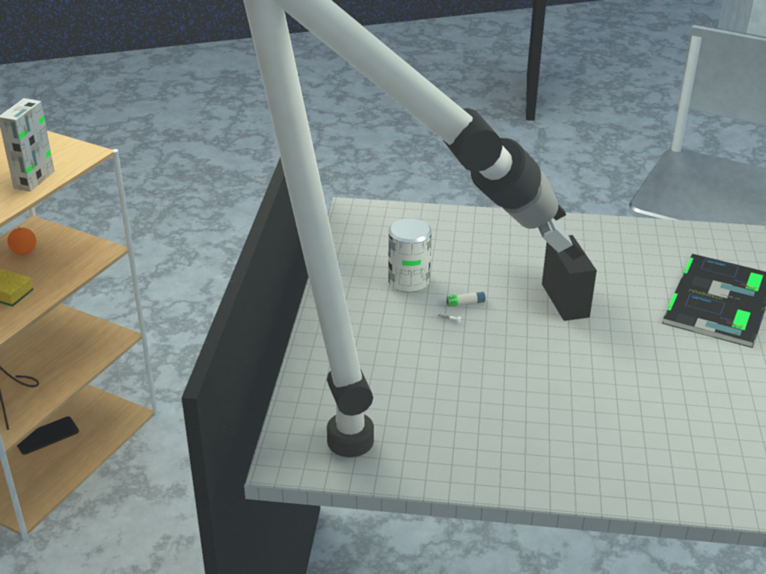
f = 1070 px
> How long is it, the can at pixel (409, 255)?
0.13 m
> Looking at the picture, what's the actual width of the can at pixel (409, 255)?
0.07 m
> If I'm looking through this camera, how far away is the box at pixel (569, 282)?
1.76 m
